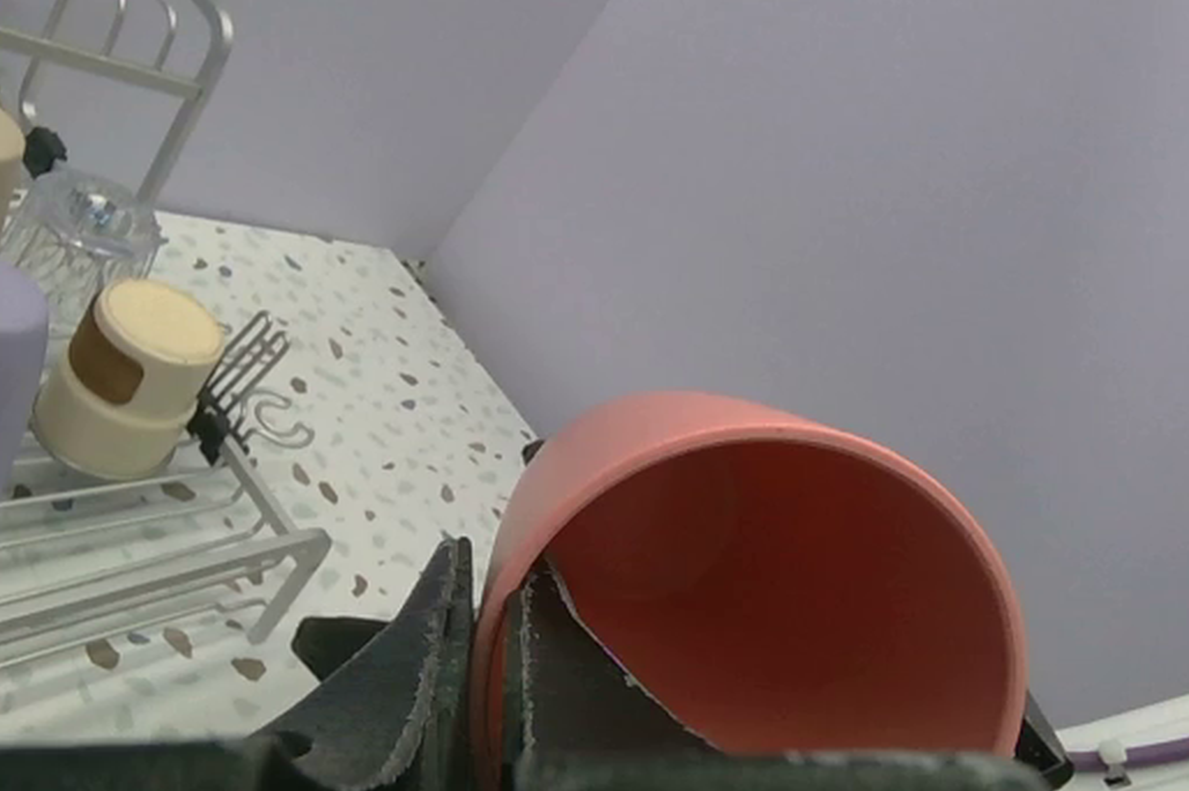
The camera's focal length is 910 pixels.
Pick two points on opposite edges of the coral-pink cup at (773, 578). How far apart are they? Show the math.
Real size ≈ 7.2 cm
Edges: (483, 613), (995, 553)
Size in the image = √((995 − 483)² + (613 − 553)²) = 516 px
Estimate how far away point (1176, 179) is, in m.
0.631
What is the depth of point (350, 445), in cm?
69.6
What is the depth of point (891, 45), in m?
0.746
